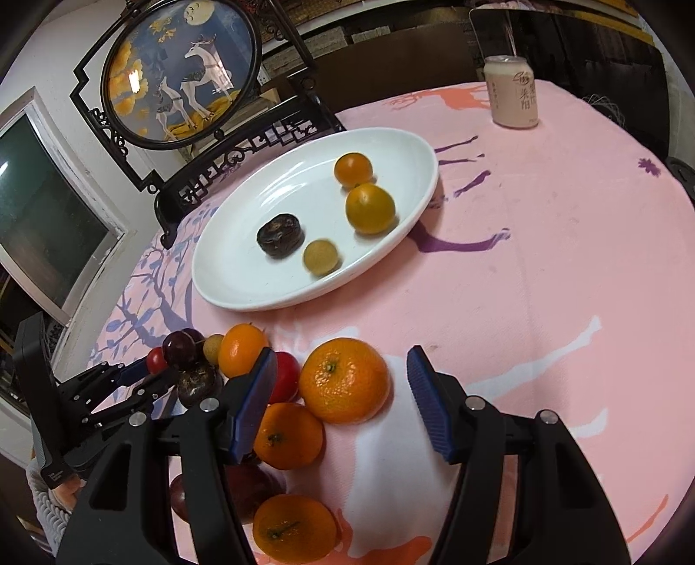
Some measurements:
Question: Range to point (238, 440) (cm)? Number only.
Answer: 6.5

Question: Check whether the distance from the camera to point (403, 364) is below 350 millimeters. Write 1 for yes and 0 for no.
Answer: 1

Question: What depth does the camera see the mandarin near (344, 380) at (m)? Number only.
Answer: 0.115

